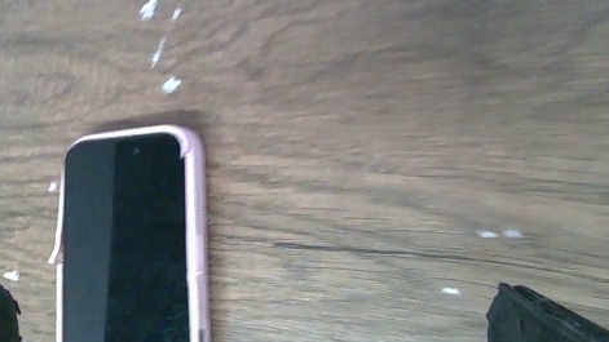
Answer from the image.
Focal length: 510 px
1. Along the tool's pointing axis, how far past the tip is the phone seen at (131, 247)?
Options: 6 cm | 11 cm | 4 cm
11 cm
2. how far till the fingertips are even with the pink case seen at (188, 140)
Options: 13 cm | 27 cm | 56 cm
13 cm
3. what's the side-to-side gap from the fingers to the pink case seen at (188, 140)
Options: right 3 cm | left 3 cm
left 3 cm
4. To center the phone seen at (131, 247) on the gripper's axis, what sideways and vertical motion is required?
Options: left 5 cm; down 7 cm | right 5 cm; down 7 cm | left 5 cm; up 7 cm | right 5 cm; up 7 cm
left 5 cm; down 7 cm
